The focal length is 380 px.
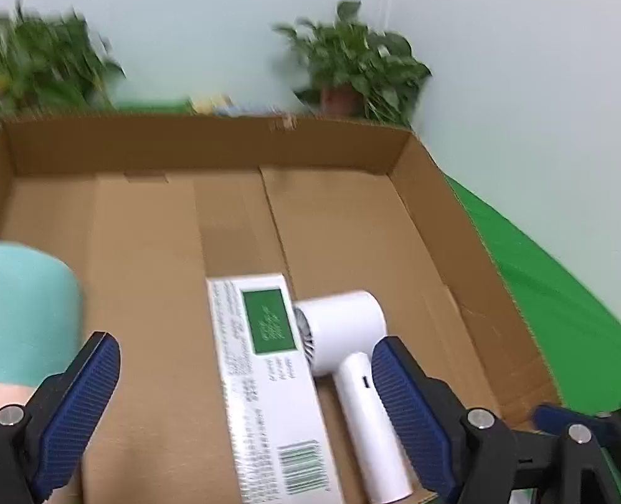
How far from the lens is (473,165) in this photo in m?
0.847

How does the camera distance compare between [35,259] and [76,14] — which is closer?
[35,259]

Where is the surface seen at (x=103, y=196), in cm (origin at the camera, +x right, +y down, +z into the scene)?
(-14.3, -3.8, 23.4)

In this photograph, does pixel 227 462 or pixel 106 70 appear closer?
pixel 227 462

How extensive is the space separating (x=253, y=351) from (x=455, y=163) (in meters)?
0.837

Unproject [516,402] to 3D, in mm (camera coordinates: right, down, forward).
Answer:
(187, 132, 284)

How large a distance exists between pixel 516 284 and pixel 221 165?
0.462 meters

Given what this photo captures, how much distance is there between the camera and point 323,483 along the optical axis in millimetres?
196

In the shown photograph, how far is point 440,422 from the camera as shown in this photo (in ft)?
0.249

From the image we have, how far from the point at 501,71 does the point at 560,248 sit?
39.8cm

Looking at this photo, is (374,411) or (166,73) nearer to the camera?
(374,411)

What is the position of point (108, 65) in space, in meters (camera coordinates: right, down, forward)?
(-0.544, -0.522, 0.855)

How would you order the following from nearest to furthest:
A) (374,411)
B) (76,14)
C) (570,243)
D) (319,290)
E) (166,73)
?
(374,411) → (319,290) → (570,243) → (76,14) → (166,73)

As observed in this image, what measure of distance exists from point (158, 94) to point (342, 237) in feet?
2.929

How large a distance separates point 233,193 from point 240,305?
0.152m

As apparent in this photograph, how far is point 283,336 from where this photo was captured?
9.68 inches

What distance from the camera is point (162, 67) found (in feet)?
3.084

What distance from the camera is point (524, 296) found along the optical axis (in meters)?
0.504

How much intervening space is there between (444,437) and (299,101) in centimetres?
121.8

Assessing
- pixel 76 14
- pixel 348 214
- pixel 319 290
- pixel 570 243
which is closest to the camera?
pixel 319 290

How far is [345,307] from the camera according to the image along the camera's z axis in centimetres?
25.5

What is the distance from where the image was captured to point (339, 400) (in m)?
0.245

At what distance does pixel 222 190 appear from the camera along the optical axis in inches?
14.37
